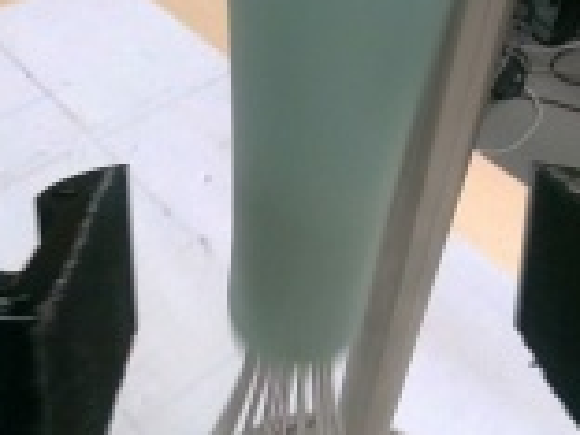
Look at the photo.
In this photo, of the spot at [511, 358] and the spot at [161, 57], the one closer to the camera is the spot at [511, 358].
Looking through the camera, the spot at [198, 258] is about 49.4 cm away.
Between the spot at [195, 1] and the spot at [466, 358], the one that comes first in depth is the spot at [466, 358].
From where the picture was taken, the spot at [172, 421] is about 41.8 cm away.
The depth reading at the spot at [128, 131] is 56.9 cm.
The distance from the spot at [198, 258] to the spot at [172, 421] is 11.1 cm.
